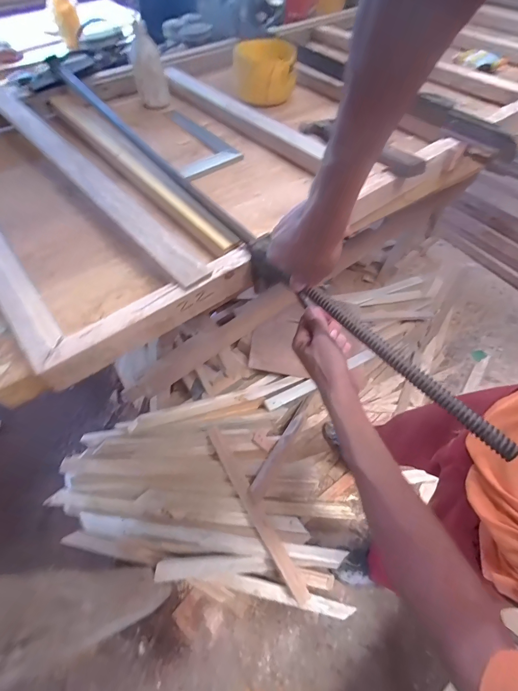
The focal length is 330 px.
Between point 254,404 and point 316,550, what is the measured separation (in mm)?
564

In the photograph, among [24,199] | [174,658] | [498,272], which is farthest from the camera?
[498,272]

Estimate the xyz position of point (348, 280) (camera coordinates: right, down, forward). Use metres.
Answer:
(0.541, -0.391, 1.967)

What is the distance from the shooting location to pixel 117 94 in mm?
904

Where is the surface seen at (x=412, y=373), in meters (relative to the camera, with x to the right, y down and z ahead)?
(0.162, 0.029, 0.347)

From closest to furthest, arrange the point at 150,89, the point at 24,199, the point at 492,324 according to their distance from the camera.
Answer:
the point at 24,199, the point at 150,89, the point at 492,324

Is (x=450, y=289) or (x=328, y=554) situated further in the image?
(x=450, y=289)

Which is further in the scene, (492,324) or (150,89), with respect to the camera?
(492,324)

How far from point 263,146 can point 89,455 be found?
3.636ft

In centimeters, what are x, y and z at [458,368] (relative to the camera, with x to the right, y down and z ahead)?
(100.9, 11.7, 165.5)

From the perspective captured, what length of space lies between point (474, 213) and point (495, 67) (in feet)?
3.87

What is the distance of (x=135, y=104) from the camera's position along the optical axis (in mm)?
880

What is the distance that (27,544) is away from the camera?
1281 millimetres

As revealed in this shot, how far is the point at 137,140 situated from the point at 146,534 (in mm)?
1101

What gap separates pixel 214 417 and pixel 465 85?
1.29 meters

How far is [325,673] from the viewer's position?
3.441ft

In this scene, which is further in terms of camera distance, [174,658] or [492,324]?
[492,324]

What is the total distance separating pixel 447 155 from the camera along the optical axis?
2.107ft

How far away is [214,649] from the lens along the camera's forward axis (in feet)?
3.62

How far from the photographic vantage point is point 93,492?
1125 mm

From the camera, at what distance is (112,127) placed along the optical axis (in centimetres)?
68.9

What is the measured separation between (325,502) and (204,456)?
1.620 feet

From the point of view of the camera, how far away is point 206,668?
42.17 inches
